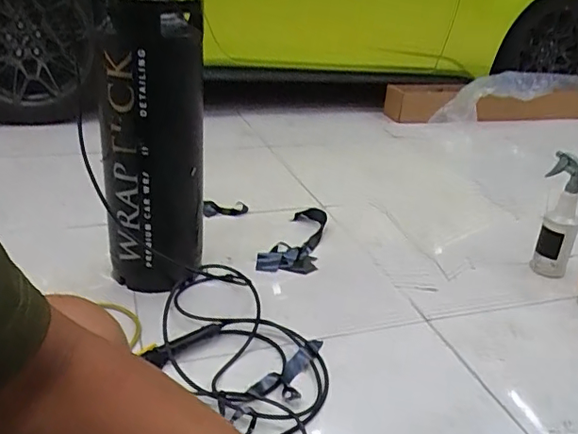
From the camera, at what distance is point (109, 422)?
0.989 ft

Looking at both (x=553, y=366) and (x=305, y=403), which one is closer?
(x=305, y=403)

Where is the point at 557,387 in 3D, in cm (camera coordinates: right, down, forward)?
(50.4, 31.9, 100.4)

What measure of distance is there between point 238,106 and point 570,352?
6.452 ft

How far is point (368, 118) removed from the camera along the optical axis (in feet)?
9.04

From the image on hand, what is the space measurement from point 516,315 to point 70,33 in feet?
6.64

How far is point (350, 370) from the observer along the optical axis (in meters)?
1.06

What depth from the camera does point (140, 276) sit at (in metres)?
1.20

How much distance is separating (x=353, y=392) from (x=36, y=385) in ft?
2.62

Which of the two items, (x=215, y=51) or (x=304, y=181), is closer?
(x=304, y=181)

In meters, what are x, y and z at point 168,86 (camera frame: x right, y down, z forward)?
(-0.261, -0.282, 1.144)

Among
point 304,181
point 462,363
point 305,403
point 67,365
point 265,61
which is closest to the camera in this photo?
point 67,365

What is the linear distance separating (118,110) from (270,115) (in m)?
1.56

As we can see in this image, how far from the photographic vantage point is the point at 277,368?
104.0cm

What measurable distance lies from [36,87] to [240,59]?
1011 millimetres

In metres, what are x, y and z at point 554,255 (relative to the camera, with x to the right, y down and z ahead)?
(0.697, 0.100, 1.400)

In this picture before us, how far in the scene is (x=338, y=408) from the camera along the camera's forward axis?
999mm

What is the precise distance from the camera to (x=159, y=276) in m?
1.19

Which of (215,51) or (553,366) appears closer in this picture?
(553,366)

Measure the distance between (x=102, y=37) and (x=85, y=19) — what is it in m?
1.30

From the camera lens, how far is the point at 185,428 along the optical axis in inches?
11.82

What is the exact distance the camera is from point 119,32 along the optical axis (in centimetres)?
100.5

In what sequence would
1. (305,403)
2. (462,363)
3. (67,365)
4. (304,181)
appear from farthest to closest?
(304,181) > (462,363) > (305,403) > (67,365)
